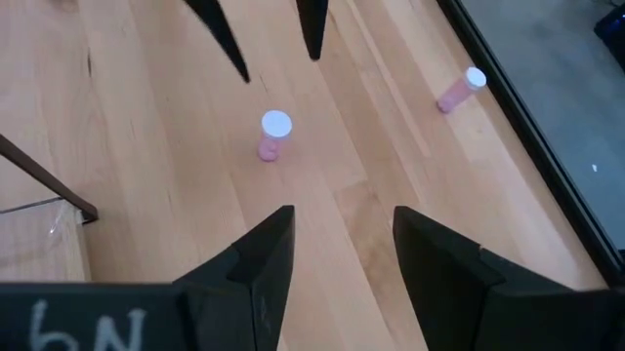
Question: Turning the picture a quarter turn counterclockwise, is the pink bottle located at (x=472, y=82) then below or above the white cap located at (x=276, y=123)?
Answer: above

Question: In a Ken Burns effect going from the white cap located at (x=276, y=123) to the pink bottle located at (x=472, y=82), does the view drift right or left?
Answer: right

